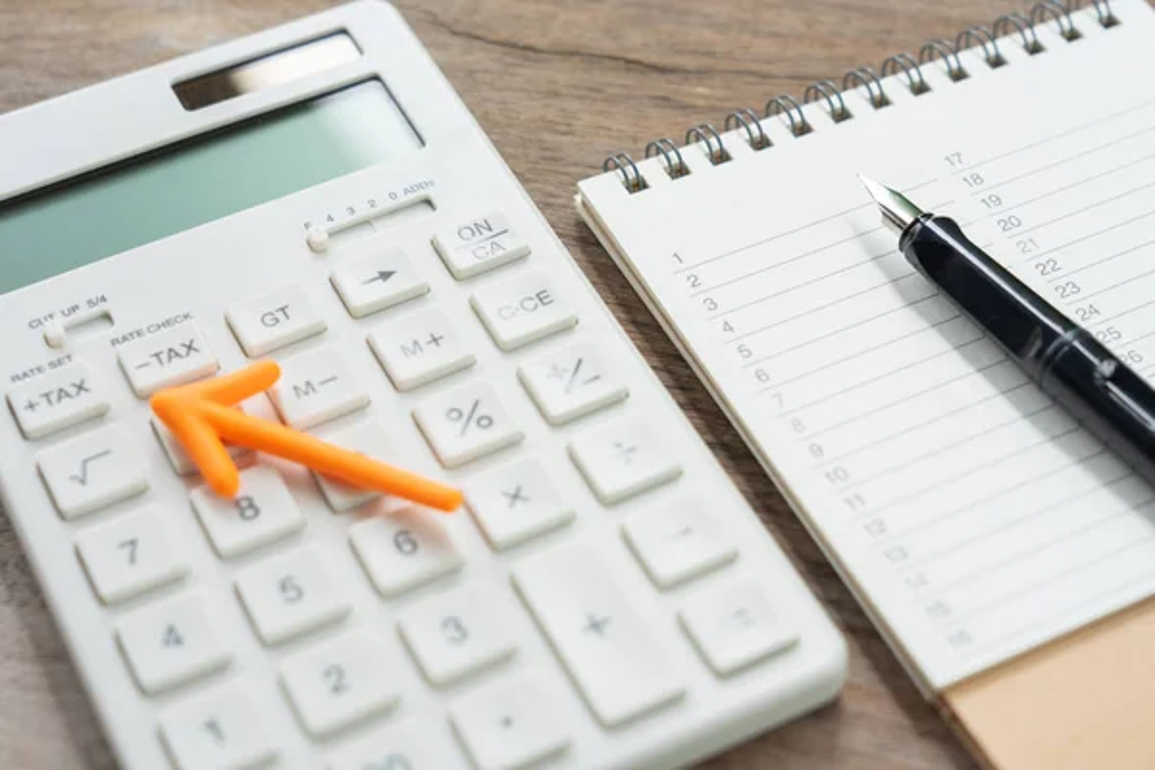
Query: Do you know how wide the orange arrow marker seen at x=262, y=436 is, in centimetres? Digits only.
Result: 2.1
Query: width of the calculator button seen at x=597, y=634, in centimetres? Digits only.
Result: 1.3
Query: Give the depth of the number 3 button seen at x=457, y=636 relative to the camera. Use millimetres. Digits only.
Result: 326
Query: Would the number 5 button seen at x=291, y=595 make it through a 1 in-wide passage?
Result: yes
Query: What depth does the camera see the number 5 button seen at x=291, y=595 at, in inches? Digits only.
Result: 12.9
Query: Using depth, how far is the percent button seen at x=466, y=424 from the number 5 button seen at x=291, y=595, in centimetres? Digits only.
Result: 4.2
